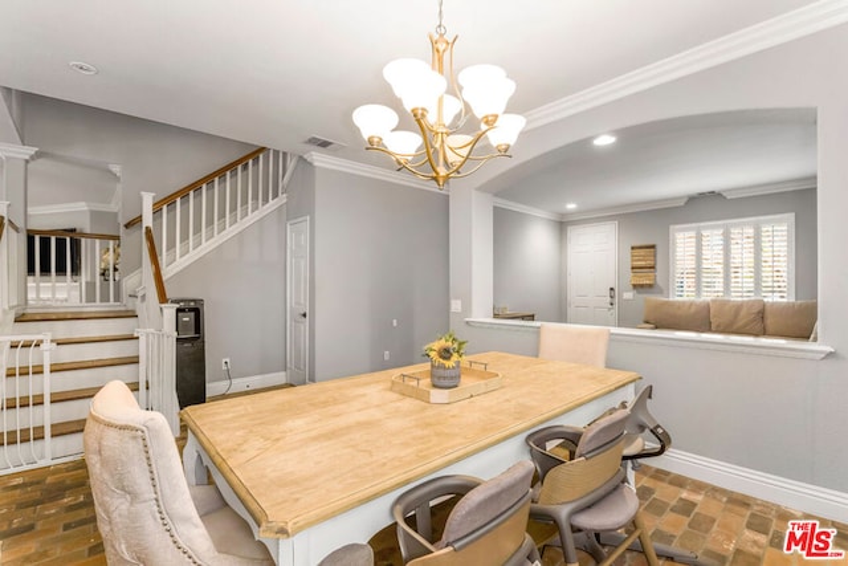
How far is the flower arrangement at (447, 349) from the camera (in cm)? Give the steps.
Opposite edges: (423, 349), (465, 349)
Physical size: about 18.5 cm
Size in pixels = 465 - 423 = 42 px
Focal length: about 400 px
Distance = focal length * physical size / size in pixels = 400 * 18.5 / 42 = 176.2 cm
